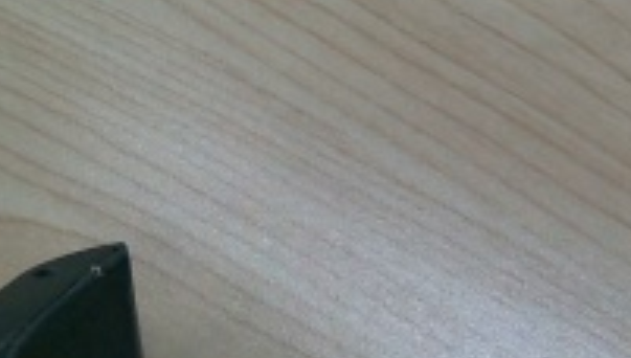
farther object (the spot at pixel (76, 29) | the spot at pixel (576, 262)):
The spot at pixel (76, 29).
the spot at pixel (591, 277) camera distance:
9.9 centimeters.
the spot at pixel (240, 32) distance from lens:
13.2 centimeters.
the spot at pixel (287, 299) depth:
10.4 centimeters.
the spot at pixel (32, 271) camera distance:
7.9 centimeters.
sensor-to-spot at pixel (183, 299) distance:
10.6 centimeters.
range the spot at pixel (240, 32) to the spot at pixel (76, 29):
3.1 centimeters.
